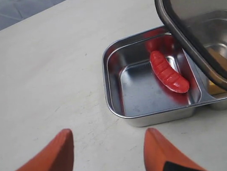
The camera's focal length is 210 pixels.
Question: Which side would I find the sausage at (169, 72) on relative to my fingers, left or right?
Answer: Right

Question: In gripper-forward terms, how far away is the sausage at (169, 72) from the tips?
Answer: 222 millimetres

